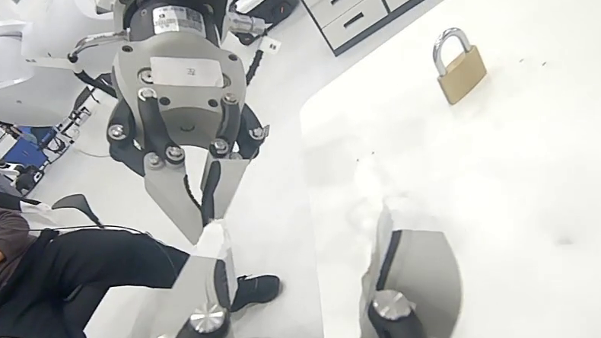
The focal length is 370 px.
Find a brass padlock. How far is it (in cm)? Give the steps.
Position in the image: (457, 77)
Opposite edges: (438, 72), (478, 52)
Size in the image = sqrt((478 - 438)**2 + (72 - 52)**2) = 45 px
Real size ~ 3.8 cm
Distance from the camera = focal length * real size / size in the image = 370 * 3.8 / 45 = 31.2 cm
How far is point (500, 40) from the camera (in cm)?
35.1
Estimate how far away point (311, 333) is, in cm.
118.3
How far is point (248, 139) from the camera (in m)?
0.210
